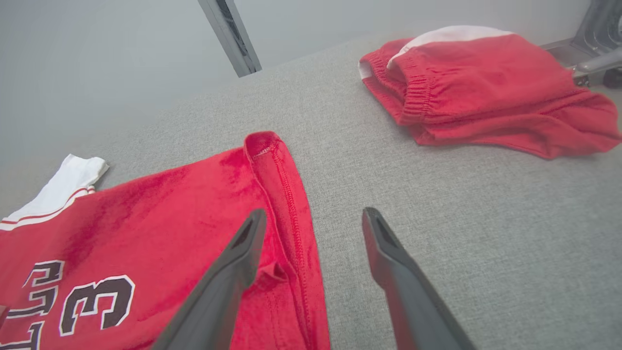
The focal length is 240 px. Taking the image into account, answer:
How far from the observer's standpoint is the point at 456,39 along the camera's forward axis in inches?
8.60

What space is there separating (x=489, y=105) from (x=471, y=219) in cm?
8.1

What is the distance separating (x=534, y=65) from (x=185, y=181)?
31.9 centimetres

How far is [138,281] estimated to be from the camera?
184mm

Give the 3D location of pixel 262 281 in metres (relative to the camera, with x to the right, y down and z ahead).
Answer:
(-0.032, 0.057, 0.159)

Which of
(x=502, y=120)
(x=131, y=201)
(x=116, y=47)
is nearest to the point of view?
(x=502, y=120)

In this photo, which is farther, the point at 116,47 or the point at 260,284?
the point at 116,47

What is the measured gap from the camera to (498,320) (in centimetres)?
13.1

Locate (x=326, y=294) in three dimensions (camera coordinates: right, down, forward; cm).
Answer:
(1.0, 6.5, 15.6)

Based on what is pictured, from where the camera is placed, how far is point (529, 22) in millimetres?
585

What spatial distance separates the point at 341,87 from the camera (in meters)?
0.272

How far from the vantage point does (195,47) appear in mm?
572

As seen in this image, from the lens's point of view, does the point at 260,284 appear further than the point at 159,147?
No

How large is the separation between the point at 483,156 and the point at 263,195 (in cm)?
17.6

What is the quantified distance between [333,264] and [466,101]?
150 millimetres

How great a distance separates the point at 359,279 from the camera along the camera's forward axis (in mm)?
157

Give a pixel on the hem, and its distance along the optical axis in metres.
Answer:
(279, 194), 0.198 metres

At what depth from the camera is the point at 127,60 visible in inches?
22.50
